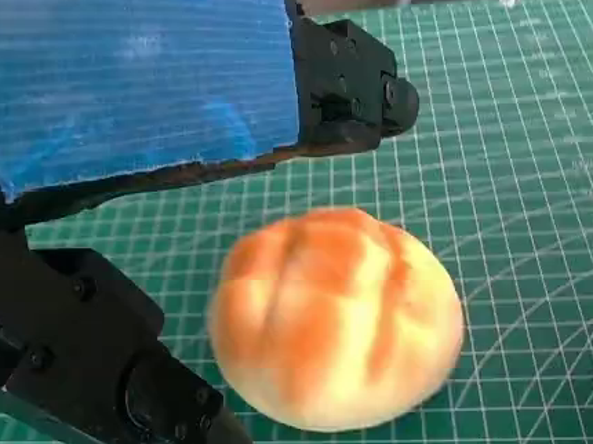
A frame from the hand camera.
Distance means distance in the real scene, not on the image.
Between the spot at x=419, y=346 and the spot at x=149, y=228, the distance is 13.7 centimeters.
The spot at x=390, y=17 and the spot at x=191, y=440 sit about 27.3 centimeters from each other.
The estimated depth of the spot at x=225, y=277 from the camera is 16.5 centimeters.
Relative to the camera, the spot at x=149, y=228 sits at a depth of 24.0 centimeters.
